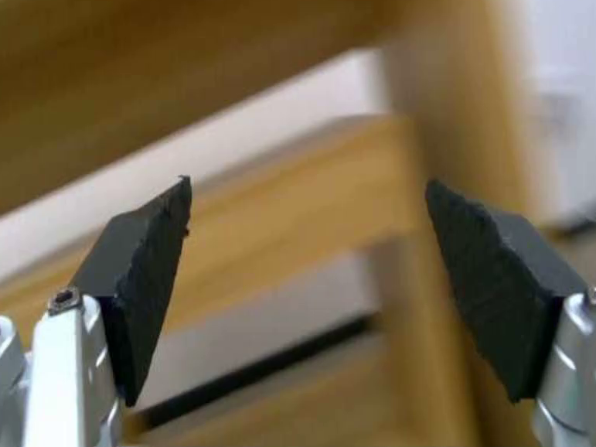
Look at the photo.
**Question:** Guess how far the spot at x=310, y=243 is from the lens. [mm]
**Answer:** 367mm.

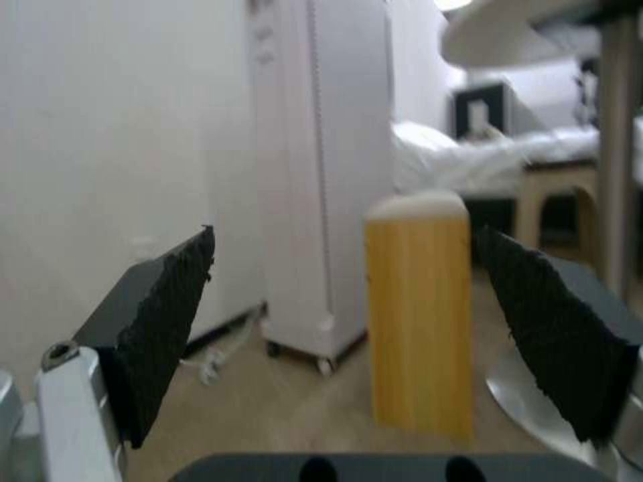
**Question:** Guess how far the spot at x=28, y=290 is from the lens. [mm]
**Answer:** 885mm.

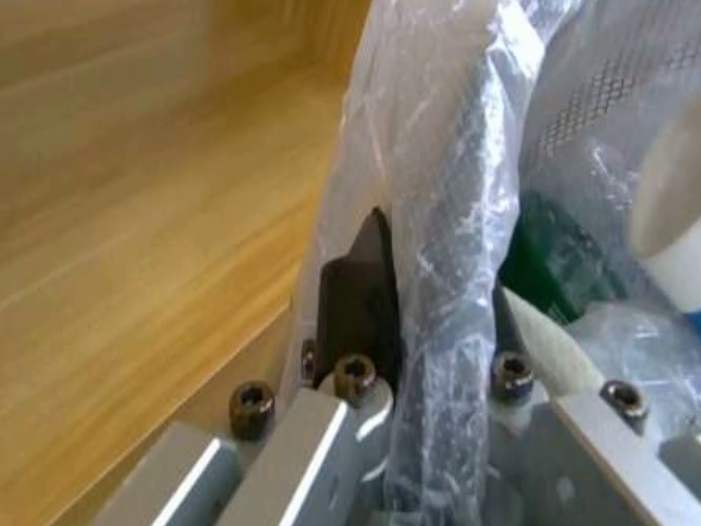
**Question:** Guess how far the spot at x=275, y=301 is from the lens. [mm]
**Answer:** 429mm.

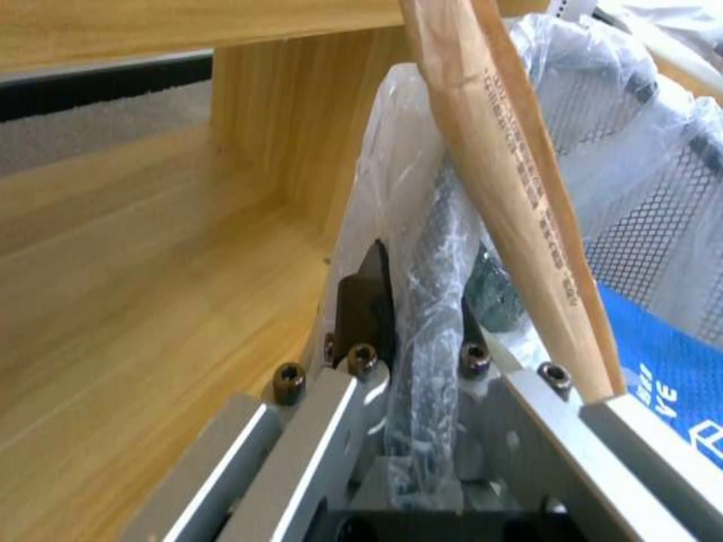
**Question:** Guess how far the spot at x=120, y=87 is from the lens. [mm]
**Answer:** 758mm.

